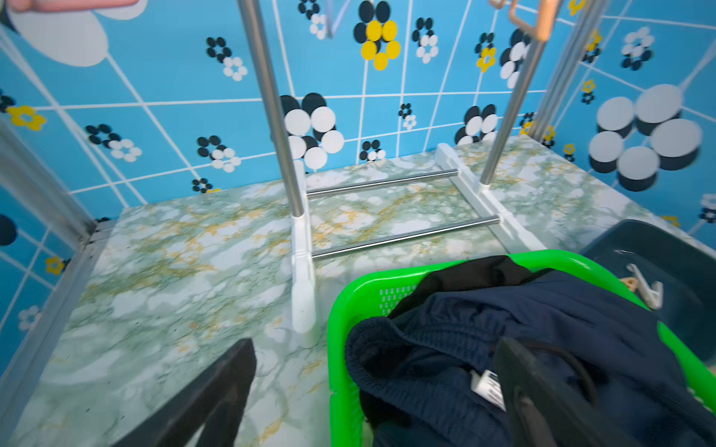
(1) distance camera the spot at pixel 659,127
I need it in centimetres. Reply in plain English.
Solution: From the viewpoint of this photo, the spot at pixel 659,127 is 57.1cm away.
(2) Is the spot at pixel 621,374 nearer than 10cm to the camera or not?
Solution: no
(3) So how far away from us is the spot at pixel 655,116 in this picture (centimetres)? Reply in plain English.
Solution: The camera sees the spot at pixel 655,116 at a depth of 57.5cm.
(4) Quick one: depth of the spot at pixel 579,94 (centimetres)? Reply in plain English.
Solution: The spot at pixel 579,94 appears at a camera distance of 70.9cm.
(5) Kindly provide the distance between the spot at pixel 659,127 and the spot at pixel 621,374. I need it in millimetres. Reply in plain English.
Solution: The 3D distance between the spot at pixel 659,127 and the spot at pixel 621,374 comes to 650mm.
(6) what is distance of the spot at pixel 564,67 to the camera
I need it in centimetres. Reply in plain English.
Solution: Looking through the camera, the spot at pixel 564,67 is about 70.7cm away.
